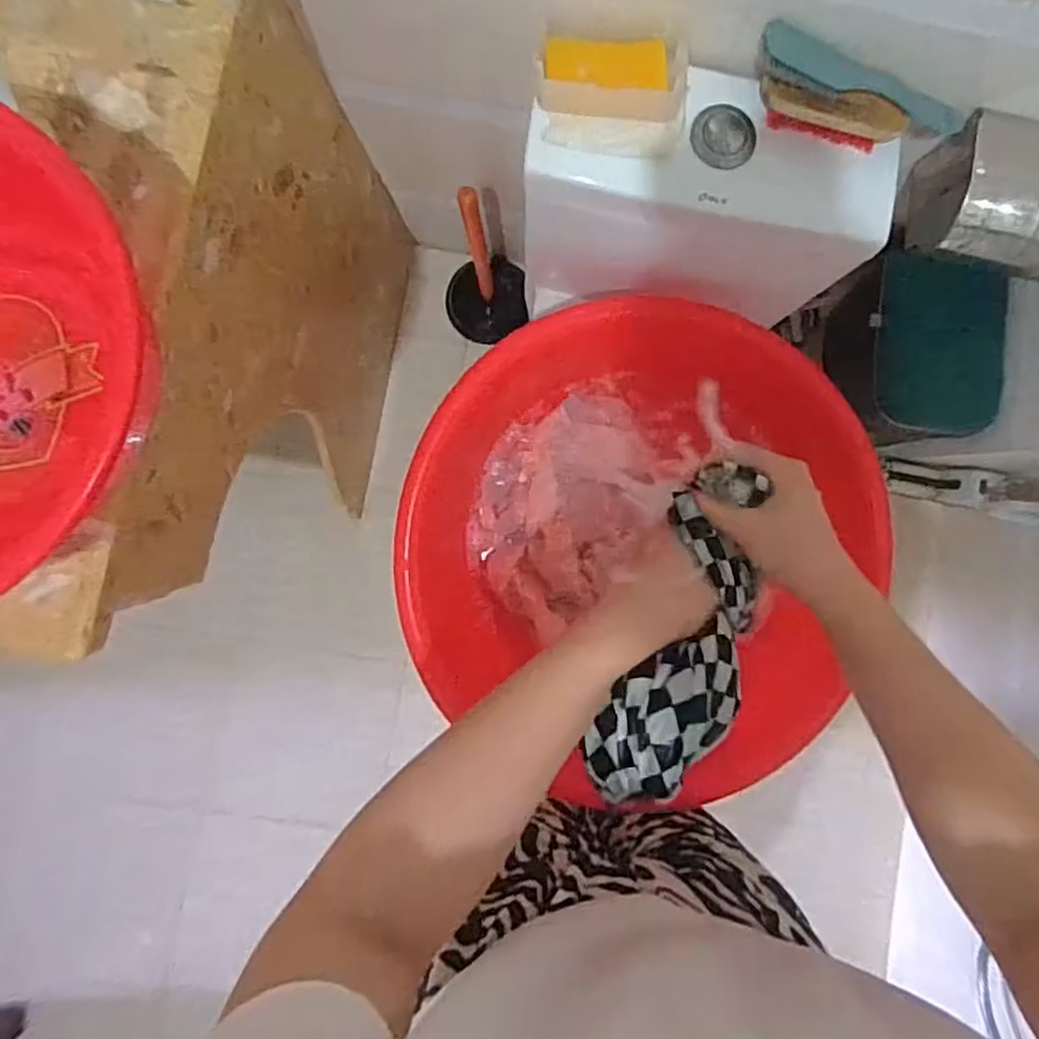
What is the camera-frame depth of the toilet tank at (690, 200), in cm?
78.0
